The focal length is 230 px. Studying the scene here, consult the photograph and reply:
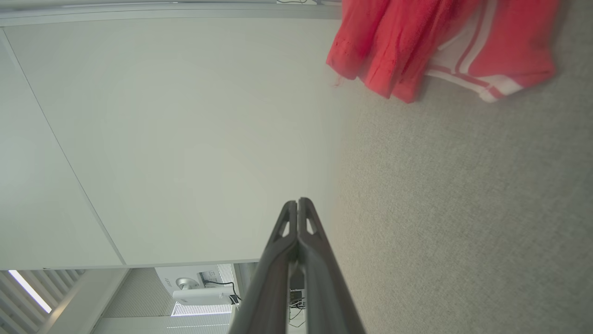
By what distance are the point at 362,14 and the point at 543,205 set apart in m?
0.149

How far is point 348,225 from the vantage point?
0.383 meters

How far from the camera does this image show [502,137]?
128mm

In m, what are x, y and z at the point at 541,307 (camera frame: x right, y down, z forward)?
(0.132, 0.066, 0.115)

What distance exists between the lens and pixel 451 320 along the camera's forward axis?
0.566ft

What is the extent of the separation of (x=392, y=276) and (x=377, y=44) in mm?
219

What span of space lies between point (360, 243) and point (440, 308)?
146mm

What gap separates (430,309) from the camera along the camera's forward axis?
19.2 centimetres

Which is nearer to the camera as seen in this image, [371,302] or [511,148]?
[511,148]

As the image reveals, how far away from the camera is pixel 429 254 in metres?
0.190

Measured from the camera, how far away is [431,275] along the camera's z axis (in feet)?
0.620

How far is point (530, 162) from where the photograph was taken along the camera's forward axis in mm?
115

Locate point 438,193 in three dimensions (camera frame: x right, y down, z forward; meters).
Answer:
(0.112, 0.006, 0.177)

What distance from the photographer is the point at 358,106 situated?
1.058ft

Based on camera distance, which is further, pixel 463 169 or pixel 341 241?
pixel 341 241

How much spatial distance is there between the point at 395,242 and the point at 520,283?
11.3cm

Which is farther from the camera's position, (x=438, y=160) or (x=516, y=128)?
(x=438, y=160)

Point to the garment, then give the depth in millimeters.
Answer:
[416, 42], 128 millimeters
